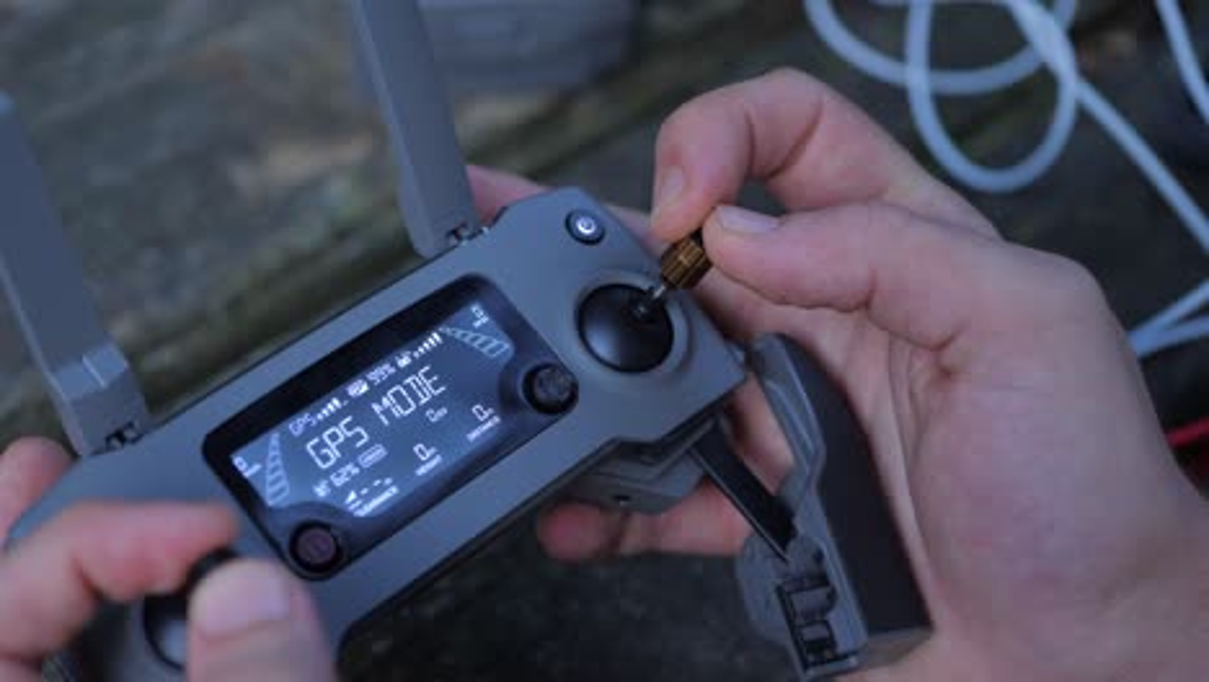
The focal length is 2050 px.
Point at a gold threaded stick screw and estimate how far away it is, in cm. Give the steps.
Position in the image: (678, 272)
Edge pixels: (639, 316), (701, 238)
Apparent size = sqrt((701 - 639)**2 + (316 - 238)**2) = 100 px
Real size ~ 1.9 cm
Distance = focal length * real size / apparent size = 2050 * 1.9 / 100 = 39.0 cm
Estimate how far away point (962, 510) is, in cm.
38.5
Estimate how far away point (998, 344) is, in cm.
38.0
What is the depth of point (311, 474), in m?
0.371
